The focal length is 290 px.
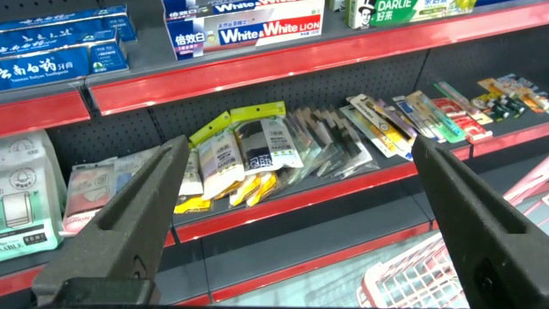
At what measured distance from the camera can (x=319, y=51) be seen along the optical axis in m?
0.455

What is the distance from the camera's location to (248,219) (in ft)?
2.414

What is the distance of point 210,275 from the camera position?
100.4cm

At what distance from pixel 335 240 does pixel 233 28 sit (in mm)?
845

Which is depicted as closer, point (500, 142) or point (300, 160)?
point (300, 160)

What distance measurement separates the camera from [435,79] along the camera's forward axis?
1.037 metres

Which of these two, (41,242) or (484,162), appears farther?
(484,162)

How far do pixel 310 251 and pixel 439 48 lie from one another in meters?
0.799

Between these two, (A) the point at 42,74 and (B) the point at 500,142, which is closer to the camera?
(A) the point at 42,74

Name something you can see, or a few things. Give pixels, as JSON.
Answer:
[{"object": "pink cart basket", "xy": [419, 280]}]

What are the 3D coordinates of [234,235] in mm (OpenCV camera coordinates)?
(-149, 298, 1087)

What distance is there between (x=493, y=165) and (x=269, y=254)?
1021 millimetres

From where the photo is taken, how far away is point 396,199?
1158 millimetres

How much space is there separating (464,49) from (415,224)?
0.626 m

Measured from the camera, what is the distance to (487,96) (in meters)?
1.008

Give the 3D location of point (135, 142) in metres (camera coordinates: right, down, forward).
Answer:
(-0.392, -0.034, 0.831)

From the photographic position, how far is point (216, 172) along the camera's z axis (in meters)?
0.737

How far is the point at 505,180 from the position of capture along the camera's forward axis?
3.992 ft
